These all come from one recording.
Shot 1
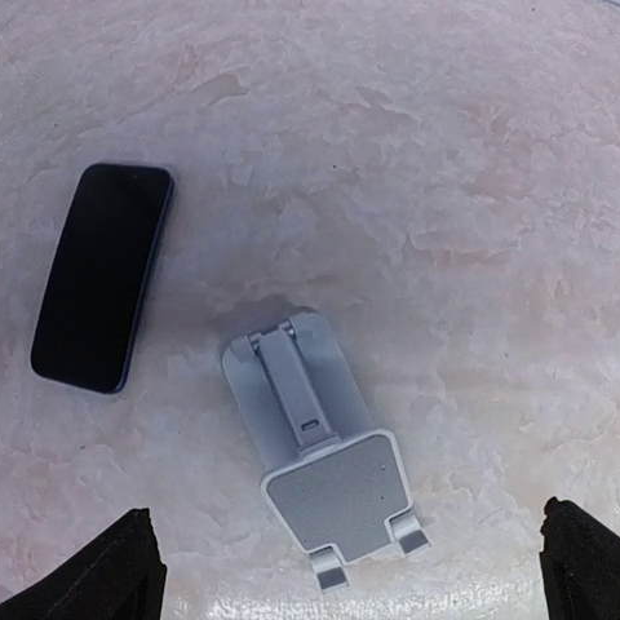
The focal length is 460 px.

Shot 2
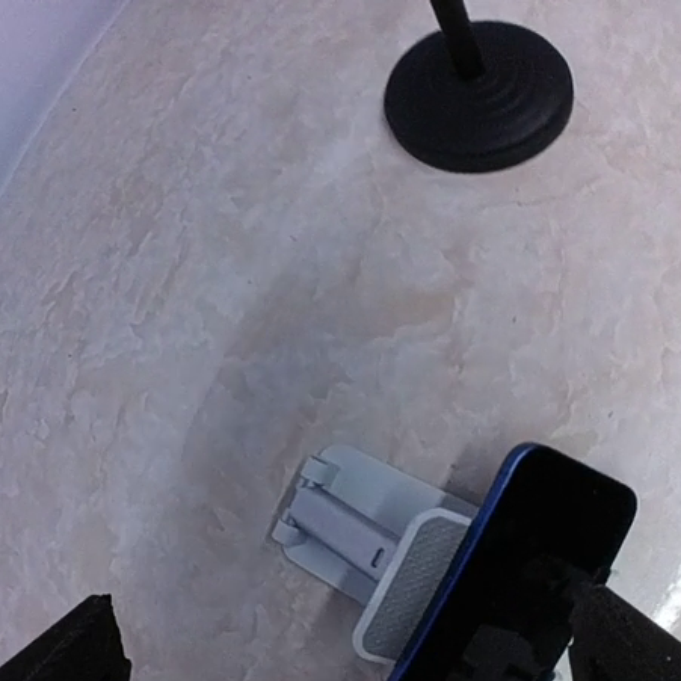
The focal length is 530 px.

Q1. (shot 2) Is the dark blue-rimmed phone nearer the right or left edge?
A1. right

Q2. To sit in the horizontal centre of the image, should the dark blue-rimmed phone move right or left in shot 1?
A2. right

